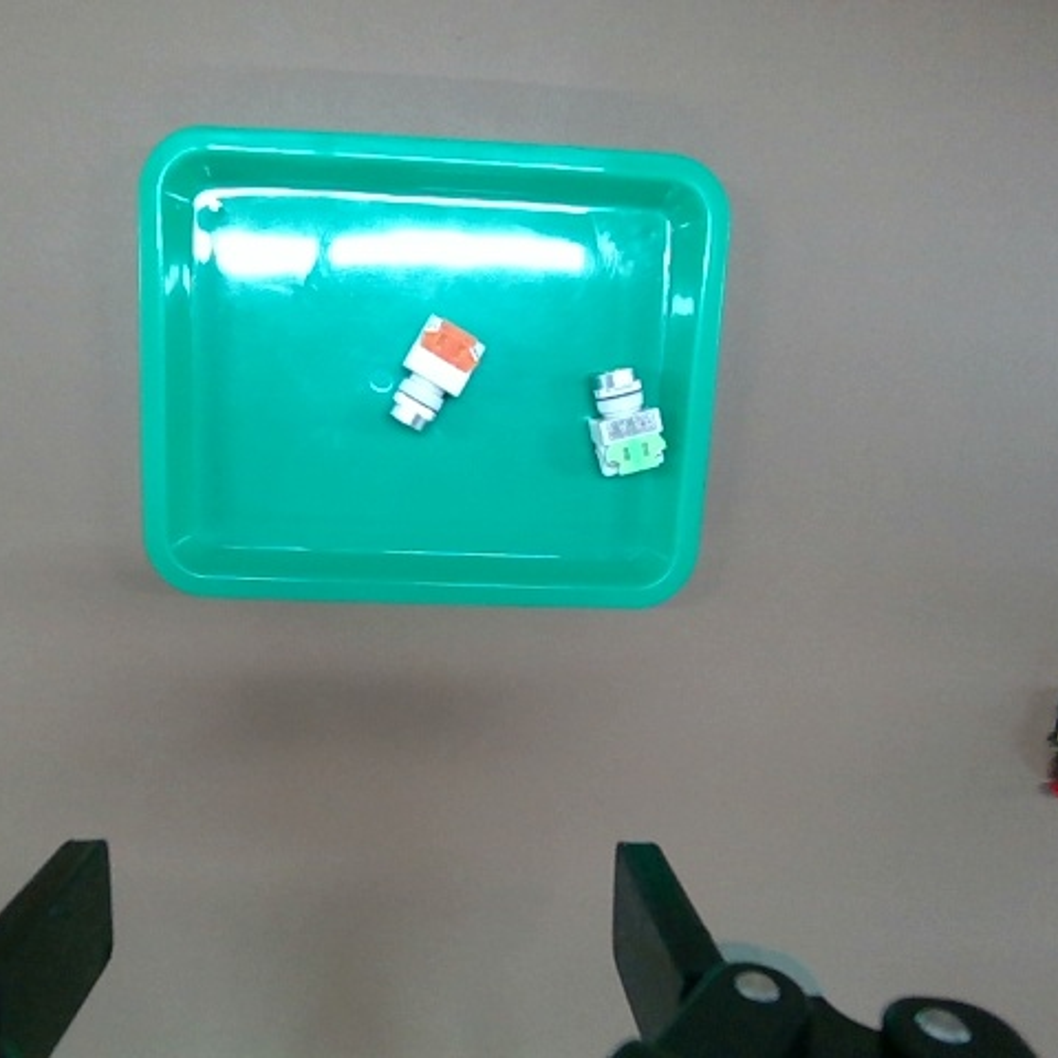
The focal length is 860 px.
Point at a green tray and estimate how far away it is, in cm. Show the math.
Pixel: (296, 252)
Endpoints: (142, 359), (712, 380)
Size in pixels = √((712 - 142)² + (380 - 359)²) = 570 px
Actual size ≈ 32.9 cm
Depth = focal length · actual size / size in pixels = 860 · 32.9 / 570 = 49.6 cm
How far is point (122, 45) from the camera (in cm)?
47.9
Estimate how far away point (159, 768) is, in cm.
55.7
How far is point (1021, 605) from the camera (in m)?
0.567
